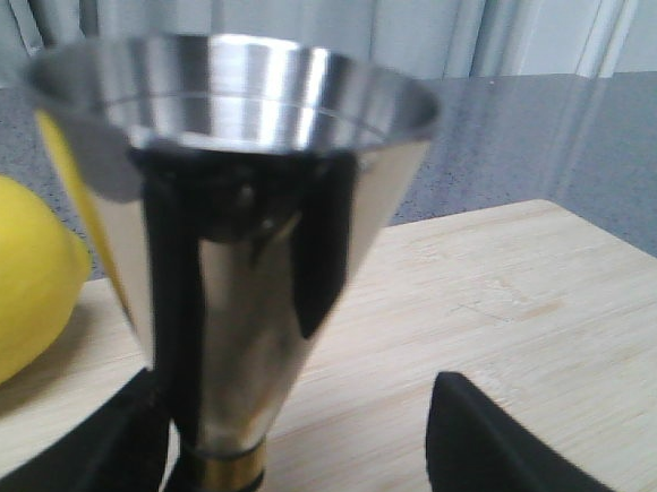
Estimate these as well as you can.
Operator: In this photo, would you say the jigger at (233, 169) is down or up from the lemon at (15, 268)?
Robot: up
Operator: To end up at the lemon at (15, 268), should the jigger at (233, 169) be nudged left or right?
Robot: left
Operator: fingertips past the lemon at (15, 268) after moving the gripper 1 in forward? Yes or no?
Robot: no
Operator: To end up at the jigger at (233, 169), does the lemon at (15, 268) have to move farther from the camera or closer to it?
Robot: closer
